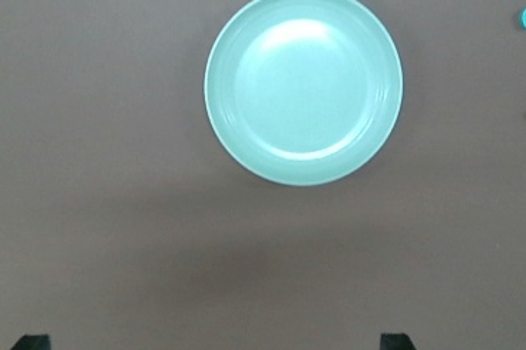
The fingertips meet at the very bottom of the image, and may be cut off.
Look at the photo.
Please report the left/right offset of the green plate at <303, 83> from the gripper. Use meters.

right by 0.062 meters

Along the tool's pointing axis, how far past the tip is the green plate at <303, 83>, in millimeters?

~418 millimeters

